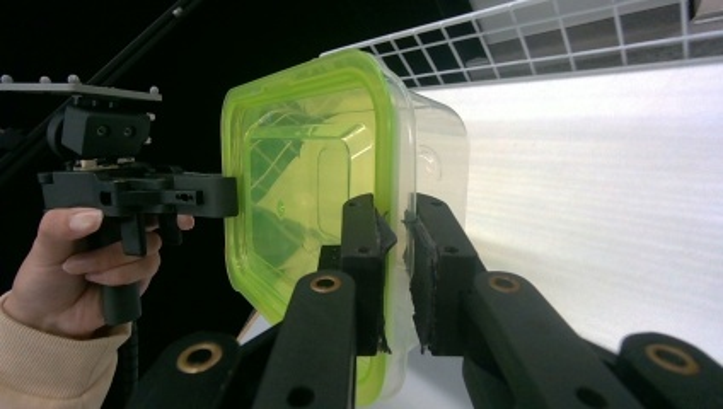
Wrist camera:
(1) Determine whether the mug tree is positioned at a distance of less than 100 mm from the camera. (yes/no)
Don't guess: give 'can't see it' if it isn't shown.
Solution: can't see it
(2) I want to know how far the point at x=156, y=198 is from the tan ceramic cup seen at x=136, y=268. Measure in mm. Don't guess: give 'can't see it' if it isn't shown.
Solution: can't see it
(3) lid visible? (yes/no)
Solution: yes
